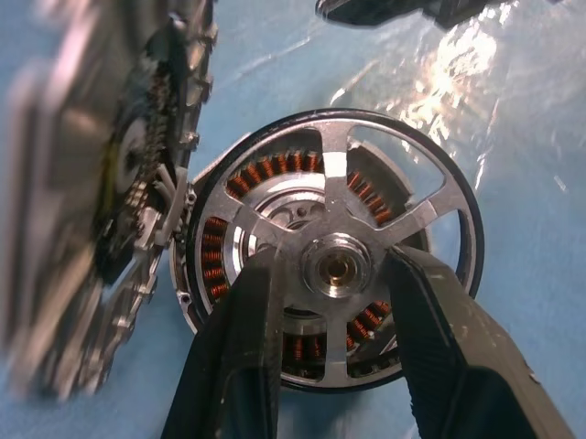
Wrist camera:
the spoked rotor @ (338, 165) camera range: 10.0 centimetres
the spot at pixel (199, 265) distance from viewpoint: 10.5 centimetres
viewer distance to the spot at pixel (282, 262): 8.7 centimetres
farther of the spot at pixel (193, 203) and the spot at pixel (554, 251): The spot at pixel (554, 251)
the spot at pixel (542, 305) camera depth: 18.3 centimetres
